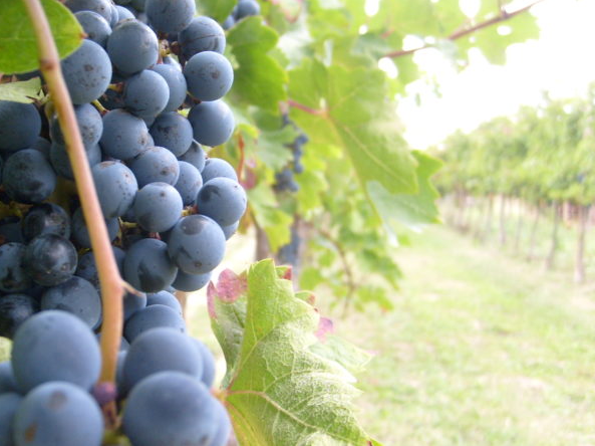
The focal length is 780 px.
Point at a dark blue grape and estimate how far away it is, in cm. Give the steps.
Location: (54, 351)
Endpoints: (11, 350), (99, 353)
Span in the image = sqrt((99 - 11)^2 + (353 - 350)^2) = 88 px
True span: about 1.3 cm
Depth = focal length * true span / span in the image = 780 * 1.3 / 88 = 11.5 cm
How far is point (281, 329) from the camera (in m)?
0.181
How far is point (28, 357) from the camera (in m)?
0.112
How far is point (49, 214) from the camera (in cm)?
15.4
